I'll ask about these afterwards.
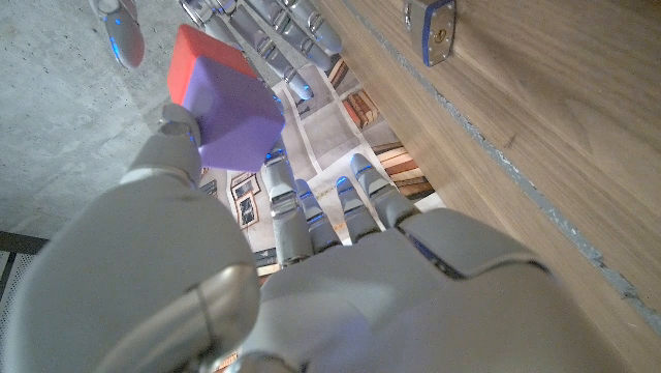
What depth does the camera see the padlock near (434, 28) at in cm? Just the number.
21.4

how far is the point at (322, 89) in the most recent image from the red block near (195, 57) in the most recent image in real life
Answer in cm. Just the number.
75.5

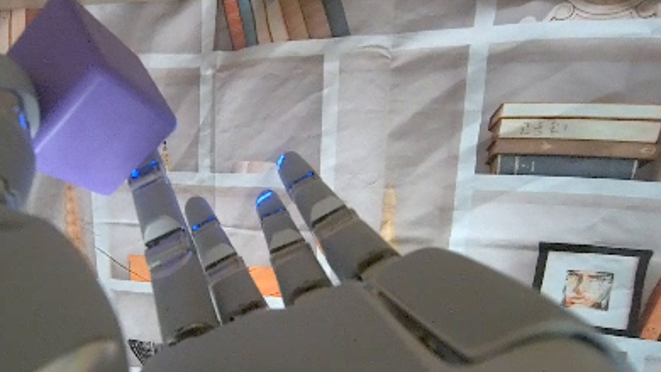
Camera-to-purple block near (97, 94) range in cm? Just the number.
10.4

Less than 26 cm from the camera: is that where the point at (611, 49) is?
nope

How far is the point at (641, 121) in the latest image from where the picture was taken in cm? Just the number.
47.9

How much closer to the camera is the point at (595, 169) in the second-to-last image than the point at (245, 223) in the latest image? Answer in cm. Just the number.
34.7

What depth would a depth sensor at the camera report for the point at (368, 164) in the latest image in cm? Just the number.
49.6

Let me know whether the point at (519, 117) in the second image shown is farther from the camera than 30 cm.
yep

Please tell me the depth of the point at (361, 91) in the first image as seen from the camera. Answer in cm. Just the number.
73.4

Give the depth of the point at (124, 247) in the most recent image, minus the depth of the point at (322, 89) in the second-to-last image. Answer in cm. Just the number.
-30.2

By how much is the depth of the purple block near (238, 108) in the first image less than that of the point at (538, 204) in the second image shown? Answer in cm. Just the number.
38.0

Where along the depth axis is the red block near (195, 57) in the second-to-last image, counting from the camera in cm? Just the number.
12.2

